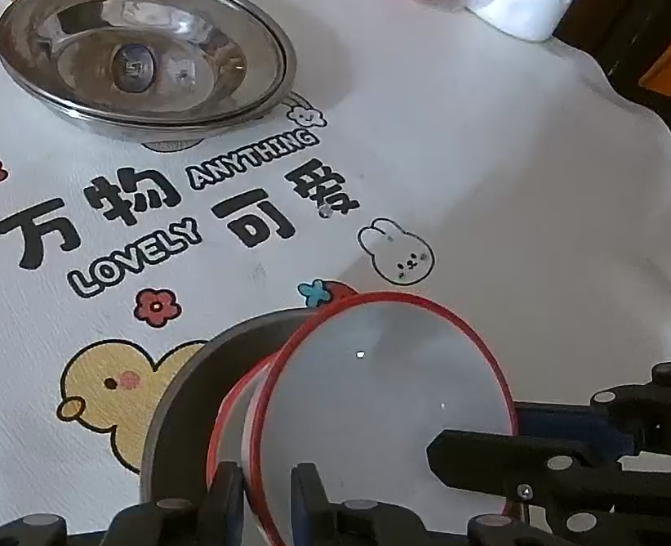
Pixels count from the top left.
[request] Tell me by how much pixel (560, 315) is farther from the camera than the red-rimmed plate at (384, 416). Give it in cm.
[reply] 15.7cm.
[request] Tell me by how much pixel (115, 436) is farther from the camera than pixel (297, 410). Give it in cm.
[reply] 4.6cm.
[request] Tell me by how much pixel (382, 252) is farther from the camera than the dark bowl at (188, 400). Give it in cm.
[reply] 14.0cm.
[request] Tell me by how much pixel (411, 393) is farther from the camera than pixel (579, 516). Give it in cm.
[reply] 5.6cm.
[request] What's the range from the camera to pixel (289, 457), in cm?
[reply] 15.2cm.
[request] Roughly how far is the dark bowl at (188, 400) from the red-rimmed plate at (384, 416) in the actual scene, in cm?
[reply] 5.7cm.
